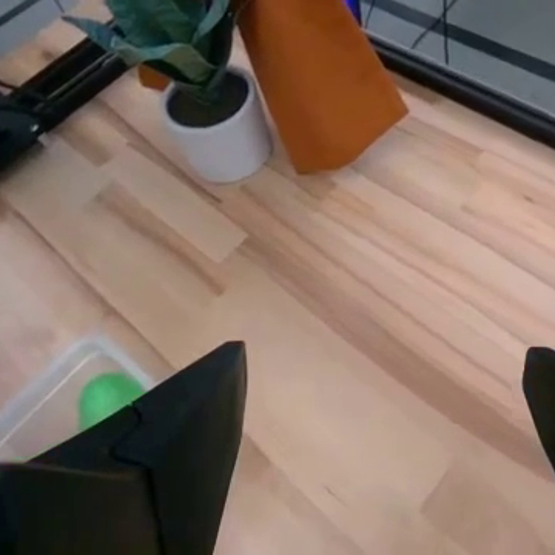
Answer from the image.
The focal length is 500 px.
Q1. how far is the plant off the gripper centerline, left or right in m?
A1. Left 0.128 metres.

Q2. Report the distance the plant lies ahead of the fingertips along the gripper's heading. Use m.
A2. 0.340 metres.

